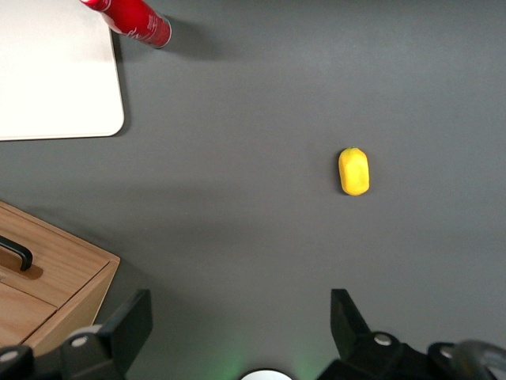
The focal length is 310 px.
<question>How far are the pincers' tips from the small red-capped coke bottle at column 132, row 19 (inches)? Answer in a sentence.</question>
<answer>The separation between the fingertips and the small red-capped coke bottle at column 132, row 19 measures 14.5 in.</answer>
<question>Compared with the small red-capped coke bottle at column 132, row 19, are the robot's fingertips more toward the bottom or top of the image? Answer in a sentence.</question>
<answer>The robot's fingertips are closer to the bottom edge than the small red-capped coke bottle at column 132, row 19.</answer>
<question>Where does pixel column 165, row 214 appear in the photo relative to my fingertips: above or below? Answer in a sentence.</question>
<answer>Pixel column 165, row 214 appears above the fingertips in the photo.</answer>
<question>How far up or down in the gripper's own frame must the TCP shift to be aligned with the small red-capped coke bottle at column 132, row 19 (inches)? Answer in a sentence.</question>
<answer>The gripper's vertical error to the small red-capped coke bottle at column 132, row 19, expressed in its own frame, is 9.2 in up.</answer>
